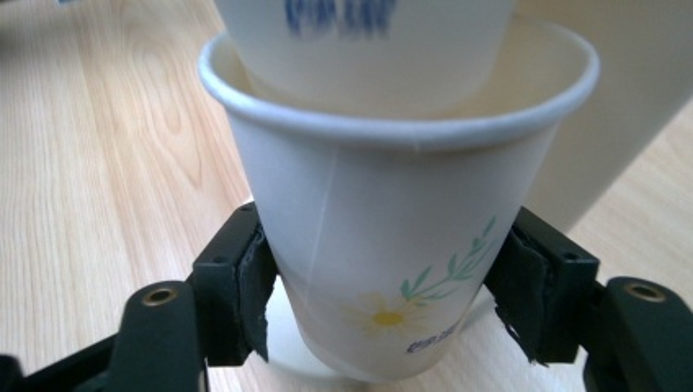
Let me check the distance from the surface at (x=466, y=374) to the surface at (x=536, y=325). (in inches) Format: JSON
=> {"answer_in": 2.6}
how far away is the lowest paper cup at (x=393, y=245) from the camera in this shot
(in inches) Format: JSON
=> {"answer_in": 2.2}
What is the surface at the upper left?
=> A light wood-grain surface
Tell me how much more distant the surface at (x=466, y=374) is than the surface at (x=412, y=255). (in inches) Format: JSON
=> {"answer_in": 2.8}
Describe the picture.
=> A black gripper holds a white paper cup with a yellow flower print, with another white cup partly inside it, above a light wood-grain surface.
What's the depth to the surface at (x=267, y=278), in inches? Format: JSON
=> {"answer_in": 3.3}
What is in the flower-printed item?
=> The bottom of another white paper cup is in it.
